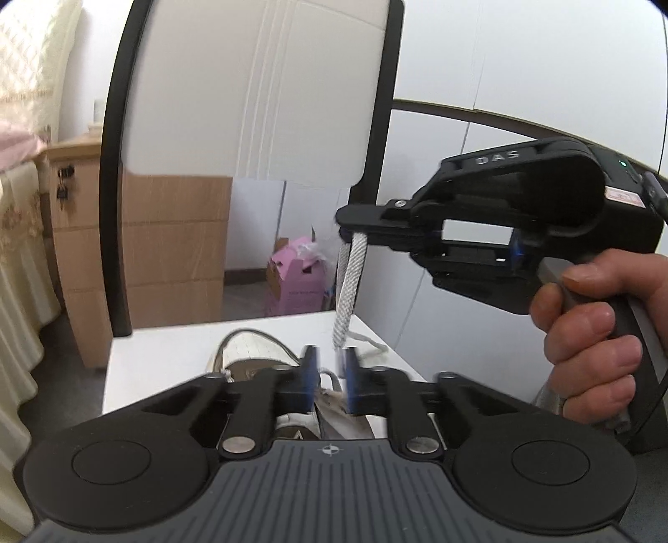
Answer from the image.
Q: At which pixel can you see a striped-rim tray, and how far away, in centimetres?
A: not visible
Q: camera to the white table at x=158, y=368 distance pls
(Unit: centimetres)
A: ~29.0 centimeters
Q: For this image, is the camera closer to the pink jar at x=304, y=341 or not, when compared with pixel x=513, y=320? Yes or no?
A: can't see any pink jar
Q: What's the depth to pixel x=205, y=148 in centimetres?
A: ~29.6 centimeters
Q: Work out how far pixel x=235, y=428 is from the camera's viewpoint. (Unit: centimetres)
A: ~6.5 centimeters
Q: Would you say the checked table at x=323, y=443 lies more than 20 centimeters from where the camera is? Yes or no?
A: no checked table visible
